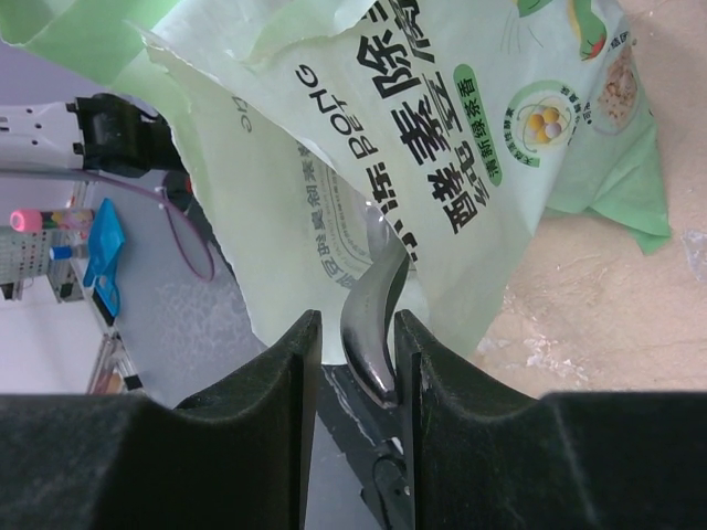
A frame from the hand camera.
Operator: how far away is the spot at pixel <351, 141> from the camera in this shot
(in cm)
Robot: Close to 13.8cm.
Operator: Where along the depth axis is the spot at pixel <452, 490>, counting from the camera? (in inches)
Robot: Maybe 2.5in.
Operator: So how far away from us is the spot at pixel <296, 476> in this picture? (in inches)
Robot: 3.5in.
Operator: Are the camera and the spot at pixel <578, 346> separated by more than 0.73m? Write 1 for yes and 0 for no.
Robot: 0
